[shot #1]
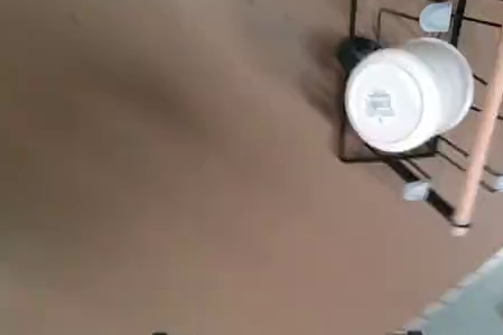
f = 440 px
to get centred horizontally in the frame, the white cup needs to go left.
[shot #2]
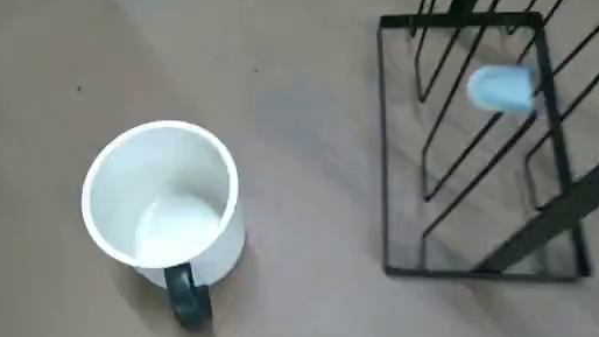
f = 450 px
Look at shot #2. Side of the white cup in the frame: left.
